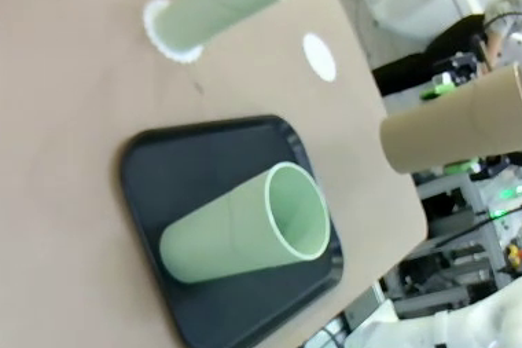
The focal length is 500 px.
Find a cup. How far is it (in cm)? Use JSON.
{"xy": [268, 222], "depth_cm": 39.4}
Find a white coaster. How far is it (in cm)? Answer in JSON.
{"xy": [318, 52], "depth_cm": 88.7}
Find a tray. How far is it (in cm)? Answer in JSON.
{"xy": [177, 169], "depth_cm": 54.7}
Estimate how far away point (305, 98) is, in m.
0.808
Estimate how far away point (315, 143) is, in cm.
79.7
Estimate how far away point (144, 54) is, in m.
0.543
